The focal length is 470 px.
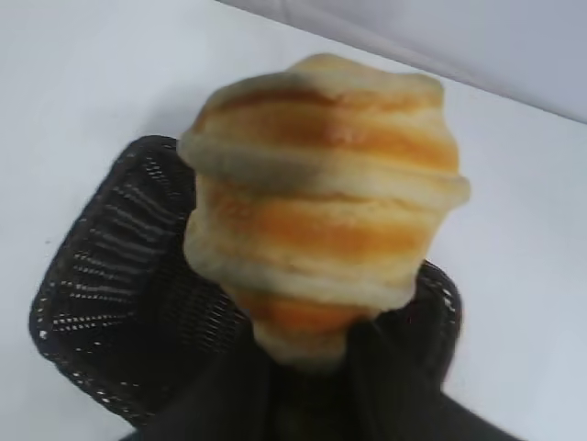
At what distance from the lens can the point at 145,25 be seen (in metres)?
0.59

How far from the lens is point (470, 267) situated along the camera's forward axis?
0.44 meters

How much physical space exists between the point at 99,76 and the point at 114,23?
0.272 feet

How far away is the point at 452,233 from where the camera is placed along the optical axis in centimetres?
45.5

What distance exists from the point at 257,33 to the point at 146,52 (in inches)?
5.30

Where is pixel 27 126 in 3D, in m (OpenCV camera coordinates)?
(-0.300, -0.093, 0.529)

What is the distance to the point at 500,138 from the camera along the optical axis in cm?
49.4

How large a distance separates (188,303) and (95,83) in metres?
0.29

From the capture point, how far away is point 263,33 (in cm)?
57.0

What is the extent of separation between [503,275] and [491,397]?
10.8cm

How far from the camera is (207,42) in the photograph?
0.57m

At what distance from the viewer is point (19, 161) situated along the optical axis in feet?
1.67

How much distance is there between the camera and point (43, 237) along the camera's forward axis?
47.1 cm

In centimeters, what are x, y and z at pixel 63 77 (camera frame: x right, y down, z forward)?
(-27.2, -15.5, 55.6)
